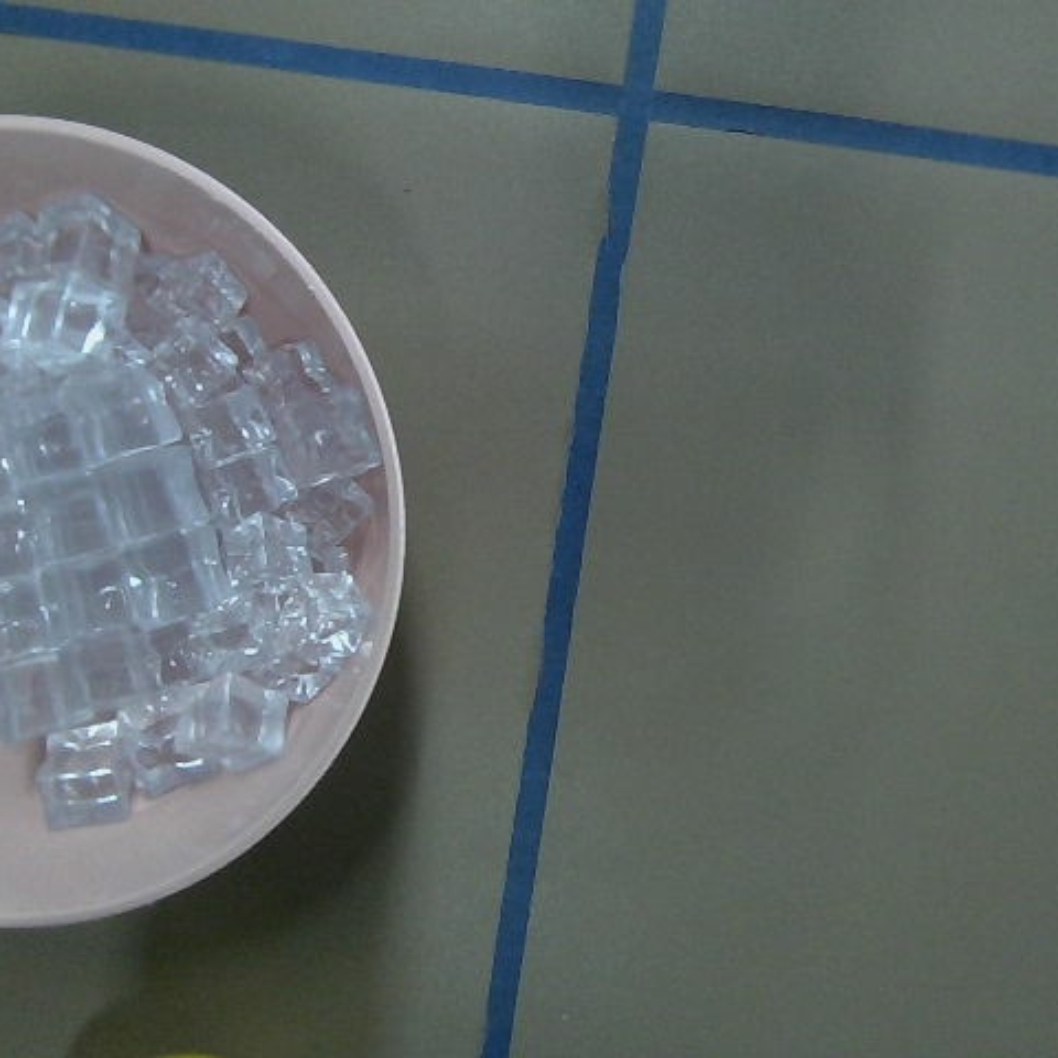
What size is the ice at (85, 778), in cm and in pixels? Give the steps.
Actual span ≈ 2.8 cm
Edge pixels: (77, 728), (93, 822)
Apparent span = √((93 - 77)² + (822 - 728)²) = 95 px
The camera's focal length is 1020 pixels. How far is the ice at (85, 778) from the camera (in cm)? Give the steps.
Depth = focal length · actual span / apparent span = 1020 · 2.8 / 95 = 30.1 cm
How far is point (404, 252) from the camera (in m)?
0.34
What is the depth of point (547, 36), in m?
0.34
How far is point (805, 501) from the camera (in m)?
0.34
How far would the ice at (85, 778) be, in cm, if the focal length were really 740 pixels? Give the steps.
Depth = focal length · actual span / apparent span = 740 · 2.8 / 95 = 21.8 cm
